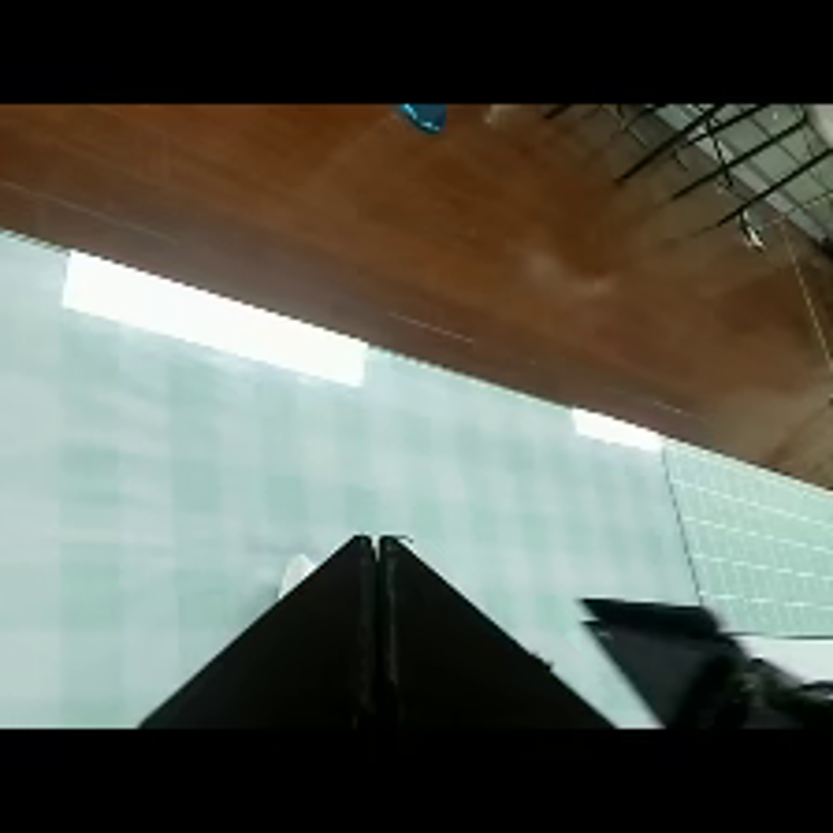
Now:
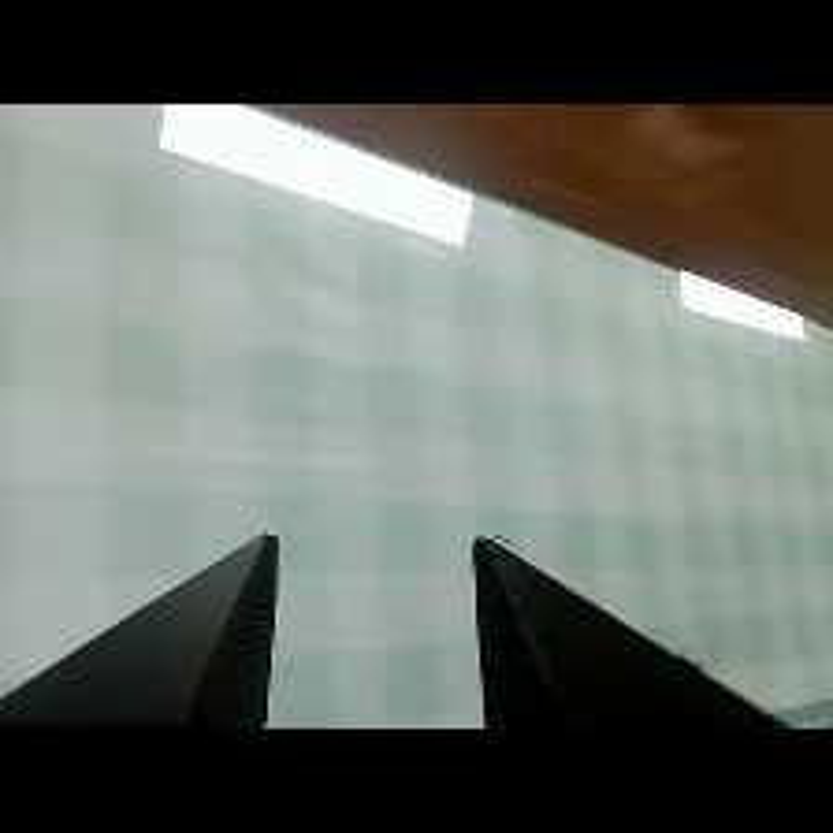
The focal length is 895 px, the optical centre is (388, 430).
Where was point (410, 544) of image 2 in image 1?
[212, 608]
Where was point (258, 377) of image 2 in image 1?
[67, 467]
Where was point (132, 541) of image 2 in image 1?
out of view
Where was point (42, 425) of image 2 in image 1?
out of view
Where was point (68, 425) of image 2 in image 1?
out of view
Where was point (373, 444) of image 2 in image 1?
[176, 523]
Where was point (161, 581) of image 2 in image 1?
out of view
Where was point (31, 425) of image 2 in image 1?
out of view
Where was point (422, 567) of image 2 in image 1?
[223, 628]
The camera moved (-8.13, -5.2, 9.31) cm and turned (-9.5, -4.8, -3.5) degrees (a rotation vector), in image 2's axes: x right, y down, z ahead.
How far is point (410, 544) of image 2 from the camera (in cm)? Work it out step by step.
Match in image 1: (212, 608)
Lens distortion: small
With the camera's turn undone = (212, 608) rotated by (9.5, 4.8, 3.5) degrees = (286, 448)
Shift in x = 286 - 410 = -124 px
Pixels from centre = 286 - 388 = -102 px
Depth = (focal length * move right - pixels from centre * move ahead) / shift = (895 * (-8.13) - (-102) * 9.31) / (-124) = (-7276.35 - (-949.62)) / (-124) = -6326.73 / (-124) = 51.0 cm
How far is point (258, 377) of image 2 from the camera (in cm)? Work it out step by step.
Match in image 1: (67, 467)
Lens distortion: small
With the camera's turn undone = (67, 467) rotated by (9.5, 4.8, 3.5) degrees = (150, 302)
Shift in x = 150 - 258 = -108 px
Pixels from centre = 150 - 388 = -238 px
Depth = (focal length * move right - pixels from centre * move ahead) / shift = (895 * (-8.13) - (-238) * 9.31) / (-108) = (-7276.35 - (-2215.78)) / (-108) = -5060.57 / (-108) = 46.9 cm
